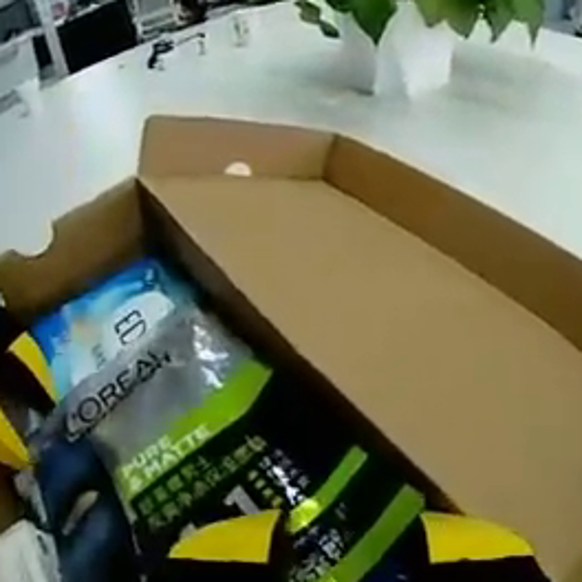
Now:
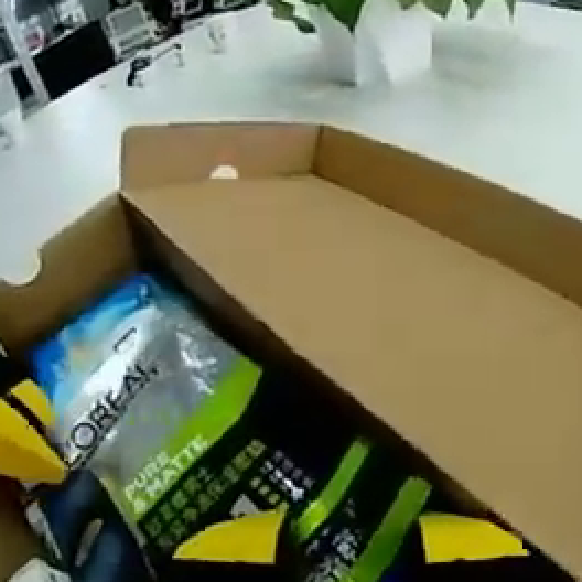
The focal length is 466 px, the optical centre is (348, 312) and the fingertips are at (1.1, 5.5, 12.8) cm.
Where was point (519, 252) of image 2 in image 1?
[514, 279]
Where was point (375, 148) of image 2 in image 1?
[386, 162]
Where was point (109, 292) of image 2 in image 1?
[114, 272]
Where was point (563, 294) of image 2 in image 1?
[551, 323]
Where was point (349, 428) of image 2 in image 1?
[348, 433]
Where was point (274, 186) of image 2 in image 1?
[285, 188]
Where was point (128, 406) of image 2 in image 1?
[135, 388]
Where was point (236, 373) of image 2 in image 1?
[247, 371]
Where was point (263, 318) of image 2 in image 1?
[268, 316]
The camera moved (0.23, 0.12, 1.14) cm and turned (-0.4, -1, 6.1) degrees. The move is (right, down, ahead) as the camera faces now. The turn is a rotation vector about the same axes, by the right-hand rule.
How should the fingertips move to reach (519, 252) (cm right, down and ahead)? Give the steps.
Match in image 1: (514, 279)
Lens distortion: small
Corrected for the turn = (514, 279) rotated by (0.4, 1, -6.1) degrees = (519, 258)
Shift in y = 258 − 252 = 6 px, too small to triangulate
Depth ≈ 23.4 cm
Right of the camera ≈ 9.1 cm
Down from the camera ≈ -3.2 cm
Offset = (right, down, depth) − fingertips = (9.1, -3.2, 23.4) − (1.1, 5.5, 12.8) = (8.0, -8.7, 10.6) cm
Between the fingers? no
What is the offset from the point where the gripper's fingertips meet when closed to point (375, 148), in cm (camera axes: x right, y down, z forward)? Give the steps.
Match in image 1: (386, 162)
Lens distortion: small
Corrected for the turn = (386, 162) rotated by (0.4, 1, -6.1) degrees = (378, 155)
Shift in y = 155 − 148 = 7 px, too small to triangulate
Depth ≈ 29.3 cm
Right of the camera ≈ 1.8 cm
Down from the camera ≈ -10.7 cm
Offset = (right, down, depth) − fingertips = (1.8, -10.7, 29.3) − (1.1, 5.5, 12.8) = (0.7, -16.2, 16.5) cm
Between the fingers? no
